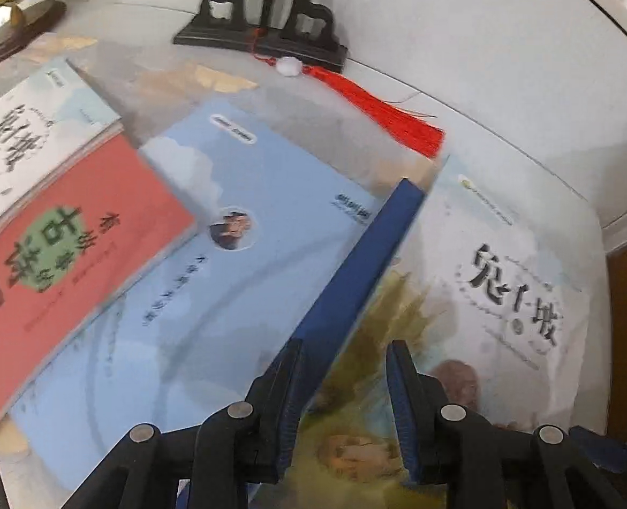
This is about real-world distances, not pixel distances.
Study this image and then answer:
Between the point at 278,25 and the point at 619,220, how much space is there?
429 mm

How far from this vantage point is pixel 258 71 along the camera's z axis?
0.246 meters

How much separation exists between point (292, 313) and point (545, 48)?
0.926 ft

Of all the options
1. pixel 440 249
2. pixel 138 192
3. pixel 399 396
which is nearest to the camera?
pixel 399 396

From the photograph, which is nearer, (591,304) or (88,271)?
(88,271)

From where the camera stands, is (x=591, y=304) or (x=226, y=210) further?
(x=591, y=304)

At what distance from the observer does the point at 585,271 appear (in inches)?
9.15

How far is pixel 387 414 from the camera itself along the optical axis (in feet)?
0.439

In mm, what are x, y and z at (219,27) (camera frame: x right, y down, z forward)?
(-92, -209, 243)

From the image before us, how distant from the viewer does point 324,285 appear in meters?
0.158

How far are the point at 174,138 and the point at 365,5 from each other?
0.620ft

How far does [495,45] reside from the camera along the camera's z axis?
20.3 cm

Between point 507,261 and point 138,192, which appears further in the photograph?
point 507,261

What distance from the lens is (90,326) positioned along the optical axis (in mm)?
126

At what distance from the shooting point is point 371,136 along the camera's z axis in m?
0.232

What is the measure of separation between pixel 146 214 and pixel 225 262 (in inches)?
1.99

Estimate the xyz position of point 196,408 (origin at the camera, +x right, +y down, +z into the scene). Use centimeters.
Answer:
(-5.1, 6.4, 12.3)

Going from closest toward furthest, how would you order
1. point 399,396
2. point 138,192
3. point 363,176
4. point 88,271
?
1. point 399,396
2. point 88,271
3. point 138,192
4. point 363,176

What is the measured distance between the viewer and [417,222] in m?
0.185

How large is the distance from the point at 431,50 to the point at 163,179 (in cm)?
23.6

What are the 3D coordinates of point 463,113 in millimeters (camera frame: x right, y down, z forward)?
(140, -137, 269)

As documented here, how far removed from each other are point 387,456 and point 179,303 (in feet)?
0.384

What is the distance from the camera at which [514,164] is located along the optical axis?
0.264 m
